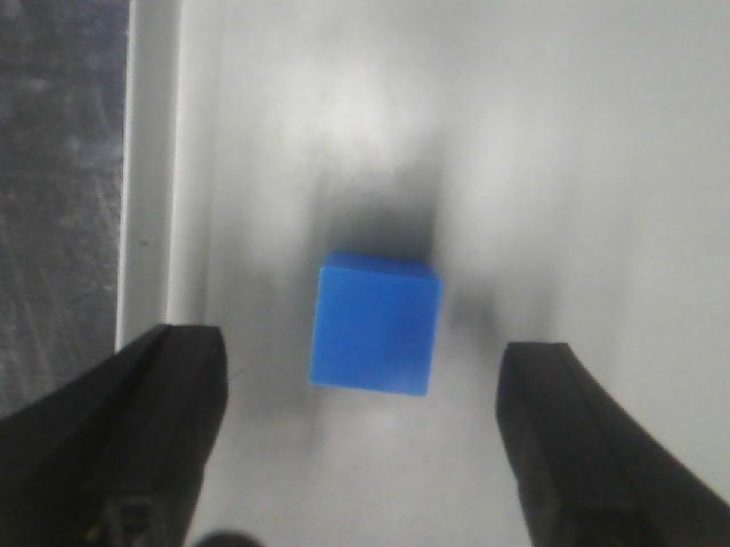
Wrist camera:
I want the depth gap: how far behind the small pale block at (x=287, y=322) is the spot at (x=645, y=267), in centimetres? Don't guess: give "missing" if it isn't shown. missing
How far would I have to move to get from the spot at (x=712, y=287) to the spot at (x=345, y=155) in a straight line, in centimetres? 13.4 cm.
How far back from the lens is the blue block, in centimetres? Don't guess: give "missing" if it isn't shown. 16.6 cm.
